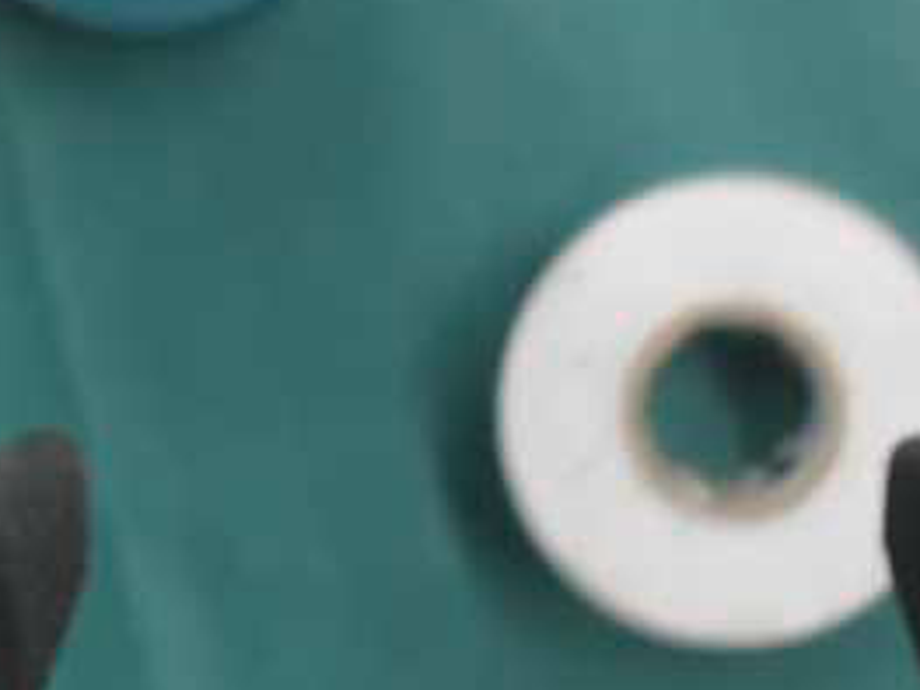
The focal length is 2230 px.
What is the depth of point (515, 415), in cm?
36.8
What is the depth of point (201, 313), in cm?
38.2
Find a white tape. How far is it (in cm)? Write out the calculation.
Position in the image: (771, 562)
Endpoints: (620, 617), (835, 196)
Size in pixels = √((835 - 620)² + (617 - 196)²) = 473 px
Actual size ≈ 7.8 cm
Distance = focal length × actual size / size in pixels = 2230 × 7.8 / 473 = 36.8 cm
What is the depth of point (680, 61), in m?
0.384
